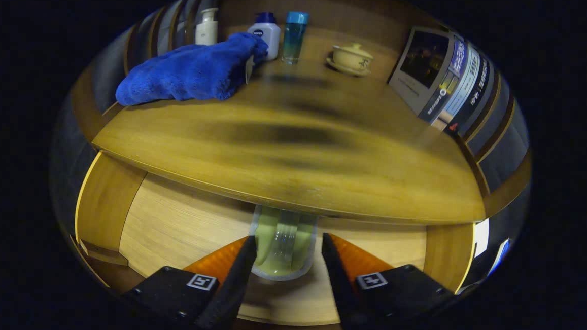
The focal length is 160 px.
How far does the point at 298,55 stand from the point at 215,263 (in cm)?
39.2

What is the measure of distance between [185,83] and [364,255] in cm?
22.4

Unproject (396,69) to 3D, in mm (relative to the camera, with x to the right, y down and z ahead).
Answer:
(226, -243, 236)

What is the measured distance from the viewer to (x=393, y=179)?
99 mm

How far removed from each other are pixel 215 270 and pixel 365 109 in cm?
20.9

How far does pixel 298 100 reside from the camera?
0.146 metres

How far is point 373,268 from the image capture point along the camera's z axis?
0.224ft

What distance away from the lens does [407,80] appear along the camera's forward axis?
0.679ft

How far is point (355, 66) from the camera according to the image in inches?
9.40

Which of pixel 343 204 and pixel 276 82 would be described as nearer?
pixel 343 204

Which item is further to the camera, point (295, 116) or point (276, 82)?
point (276, 82)

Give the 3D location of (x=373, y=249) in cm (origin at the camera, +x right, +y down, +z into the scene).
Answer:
(10.5, 12.5, 16.5)

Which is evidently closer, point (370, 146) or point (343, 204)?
point (343, 204)

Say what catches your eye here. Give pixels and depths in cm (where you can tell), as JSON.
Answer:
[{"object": "pale green bottle", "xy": [282, 241]}, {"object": "table", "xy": [286, 157], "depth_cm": 9.8}, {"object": "open drawer", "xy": [184, 228], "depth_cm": 14.6}]

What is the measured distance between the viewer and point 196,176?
0.081 metres

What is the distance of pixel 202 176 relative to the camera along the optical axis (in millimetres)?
82

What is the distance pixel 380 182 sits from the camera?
9.6 centimetres

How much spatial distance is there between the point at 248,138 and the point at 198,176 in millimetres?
43
